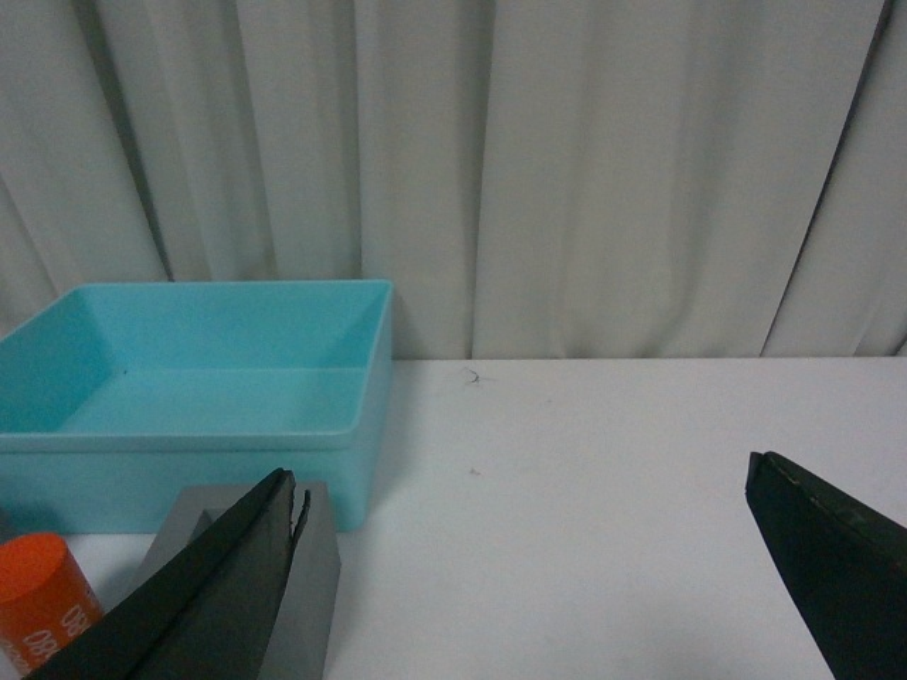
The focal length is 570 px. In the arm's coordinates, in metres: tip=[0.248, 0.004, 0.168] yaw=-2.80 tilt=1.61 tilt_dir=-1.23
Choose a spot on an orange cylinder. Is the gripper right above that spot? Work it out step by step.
Orange cylinder: pixel (48, 602)
Where the gripper would land: below the image
Error right in the image ≈ -0.226 m
Error up in the image ≈ 0.120 m
Image right, in the arm's axes = (cos(yaw), sin(yaw)) = (cos(-2.80), sin(-2.80)) = (-0.942, -0.335)
Image up, in the arm's axes = (-sin(yaw), cos(yaw)) = (0.335, -0.942)
Move = error right · image right + error up · image up = -0.226 · (-0.942, -0.335) + 0.120 · (0.335, -0.942) = (0.253, -0.037) m
Goal = tip + move = (0.248, 0.004) + (0.253, -0.037) = (0.501, -0.033) m
Distance to move = √(0.253² + (-0.037)²) = 0.256 m
Lined up (within 0.02 m)? 0.256 ≥ 0.02, so no
